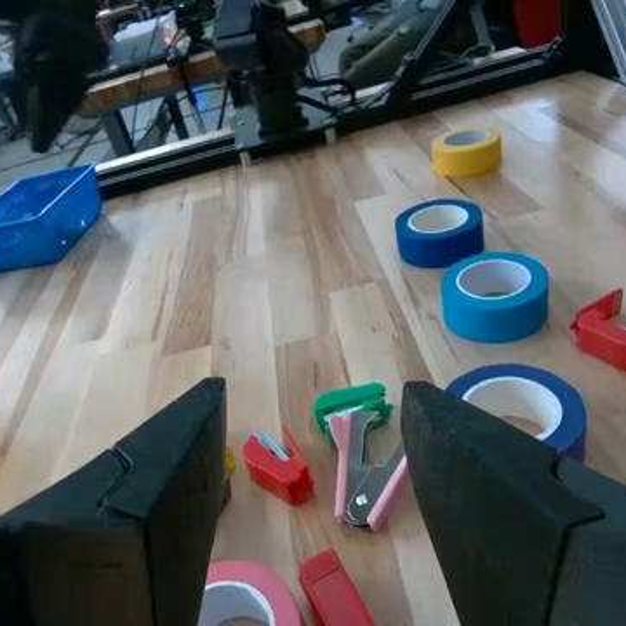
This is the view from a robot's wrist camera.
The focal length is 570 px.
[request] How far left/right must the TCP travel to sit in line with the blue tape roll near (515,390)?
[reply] Right 0.11 meters.
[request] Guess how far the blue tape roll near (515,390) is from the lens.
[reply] About 0.27 meters.
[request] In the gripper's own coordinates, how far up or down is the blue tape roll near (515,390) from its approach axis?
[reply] Down 0.07 meters.
